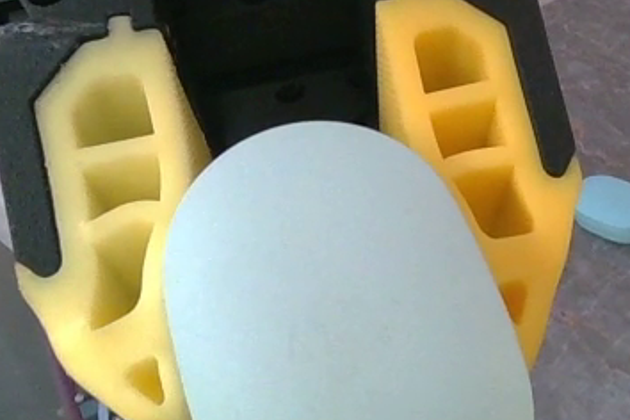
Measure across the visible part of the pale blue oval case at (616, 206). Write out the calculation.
Actual size ≈ 4.5 cm
Edges: (606, 239), (625, 180)
Size in the image = sqrt((625 - 606)^2 + (239 - 180)^2) = 62 px
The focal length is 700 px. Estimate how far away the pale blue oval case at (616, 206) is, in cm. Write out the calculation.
Distance = focal length * actual size / size in the image = 700 * 4.5 / 62 = 50.8 cm
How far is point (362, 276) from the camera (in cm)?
8.5
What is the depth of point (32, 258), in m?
0.10
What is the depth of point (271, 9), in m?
0.13
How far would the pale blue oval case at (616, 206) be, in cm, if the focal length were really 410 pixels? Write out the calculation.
Distance = focal length * actual size / size in the image = 410 * 4.5 / 62 = 29.8 cm
